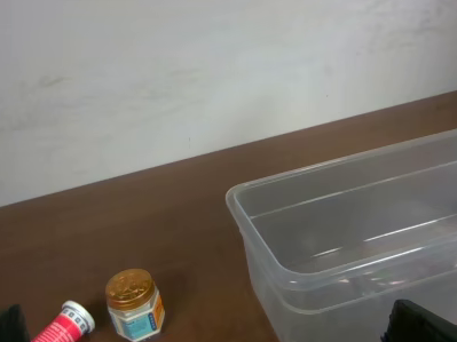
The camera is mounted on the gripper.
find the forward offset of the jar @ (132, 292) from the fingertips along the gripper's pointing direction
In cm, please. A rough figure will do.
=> around 16 cm
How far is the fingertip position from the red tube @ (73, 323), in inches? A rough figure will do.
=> around 10 in
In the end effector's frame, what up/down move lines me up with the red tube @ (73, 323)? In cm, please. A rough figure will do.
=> 16 cm down
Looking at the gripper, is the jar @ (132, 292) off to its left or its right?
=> left
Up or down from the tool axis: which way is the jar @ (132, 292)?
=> down
